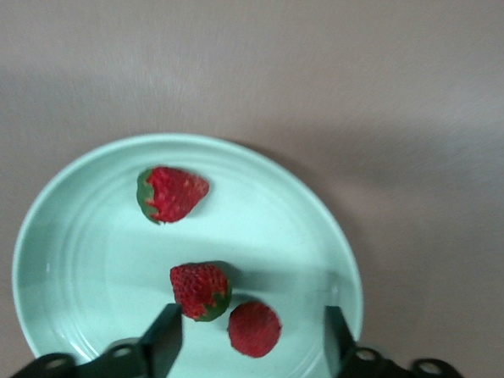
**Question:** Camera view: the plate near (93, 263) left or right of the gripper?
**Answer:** Left.

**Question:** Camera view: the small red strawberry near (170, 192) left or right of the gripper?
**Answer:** Left.

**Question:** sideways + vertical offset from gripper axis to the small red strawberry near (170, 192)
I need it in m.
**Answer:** Left by 0.042m; up by 0.069m.

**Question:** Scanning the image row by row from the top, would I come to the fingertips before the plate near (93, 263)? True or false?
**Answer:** False.

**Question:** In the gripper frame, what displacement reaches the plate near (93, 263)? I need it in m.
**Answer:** Left by 0.102m; up by 0.024m; forward by 0.041m.

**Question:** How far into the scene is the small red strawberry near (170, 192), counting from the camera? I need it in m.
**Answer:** 0.166m.

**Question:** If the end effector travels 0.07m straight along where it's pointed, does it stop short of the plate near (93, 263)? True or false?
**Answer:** False.

